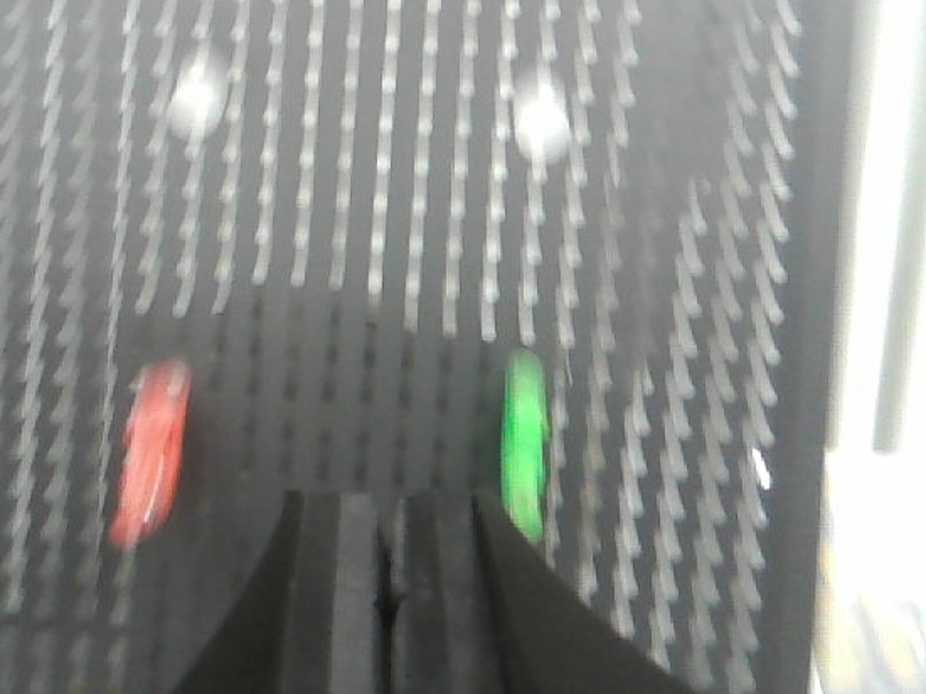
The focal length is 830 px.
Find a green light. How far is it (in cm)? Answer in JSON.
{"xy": [524, 470], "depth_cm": 33.4}
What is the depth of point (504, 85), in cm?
35.4
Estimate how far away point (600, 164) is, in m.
0.35
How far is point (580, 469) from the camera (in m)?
0.35
